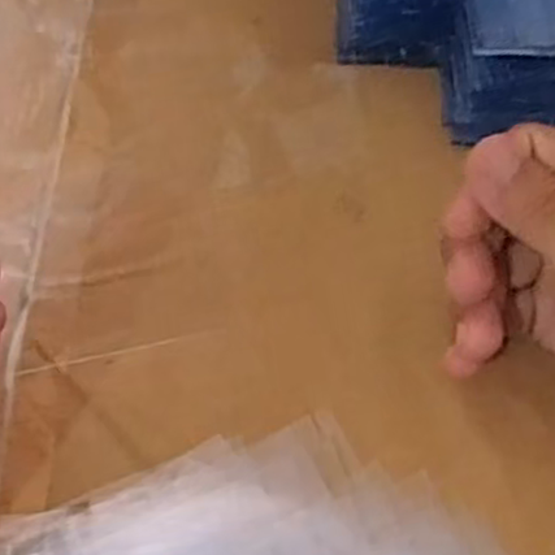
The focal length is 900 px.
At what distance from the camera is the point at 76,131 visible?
0.38 m

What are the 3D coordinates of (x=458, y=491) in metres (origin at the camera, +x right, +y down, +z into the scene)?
(0.062, 0.074, 0.313)

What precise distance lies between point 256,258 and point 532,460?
127mm

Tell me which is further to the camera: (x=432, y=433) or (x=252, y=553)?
(x=432, y=433)

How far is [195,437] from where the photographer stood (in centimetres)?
31.8

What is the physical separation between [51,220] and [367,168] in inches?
5.23

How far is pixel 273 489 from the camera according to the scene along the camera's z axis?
0.31m

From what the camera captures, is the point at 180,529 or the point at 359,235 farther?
the point at 359,235

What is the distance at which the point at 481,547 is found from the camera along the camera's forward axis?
303 mm

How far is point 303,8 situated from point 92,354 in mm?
202

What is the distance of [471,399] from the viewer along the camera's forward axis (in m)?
0.33

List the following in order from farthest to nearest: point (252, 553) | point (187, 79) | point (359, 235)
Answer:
point (187, 79) → point (359, 235) → point (252, 553)

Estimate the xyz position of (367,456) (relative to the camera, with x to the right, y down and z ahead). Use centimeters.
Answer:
(3.2, 6.4, 31.9)

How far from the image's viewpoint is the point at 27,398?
32.1 cm

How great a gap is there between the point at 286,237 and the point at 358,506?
4.37 inches

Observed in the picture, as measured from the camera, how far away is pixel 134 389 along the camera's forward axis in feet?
1.07

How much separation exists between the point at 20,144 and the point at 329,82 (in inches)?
5.48

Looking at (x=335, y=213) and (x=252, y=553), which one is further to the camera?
(x=335, y=213)

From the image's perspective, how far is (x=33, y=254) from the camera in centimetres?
35.1

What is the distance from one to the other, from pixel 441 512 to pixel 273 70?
20.9 centimetres

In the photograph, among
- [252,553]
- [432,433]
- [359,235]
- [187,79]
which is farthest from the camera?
[187,79]

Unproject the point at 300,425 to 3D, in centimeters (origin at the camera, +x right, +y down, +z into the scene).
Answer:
(0.8, 5.3, 32.2)

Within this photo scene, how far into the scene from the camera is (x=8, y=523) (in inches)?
11.70
